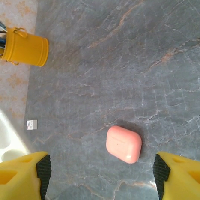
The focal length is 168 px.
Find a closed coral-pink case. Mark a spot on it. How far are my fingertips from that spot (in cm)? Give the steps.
Where the fingertips would meet: at (102, 159), depth ≈ 9.3 cm
Closed coral-pink case: at (123, 144), depth ≈ 23.5 cm
Ahead = object depth - fingertip depth = 23.5 - 9.3 = 14.2 cm
Right of the fingertips ≈ 3.1 cm
Down from the fingertips ≈ 3.1 cm
Total distance = √(ahead² + right² + down²) = √(14.2² + 3.1² + 3.1²) = 14.9 cm
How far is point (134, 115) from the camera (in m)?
0.250
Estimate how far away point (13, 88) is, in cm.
66.6
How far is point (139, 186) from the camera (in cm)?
23.5
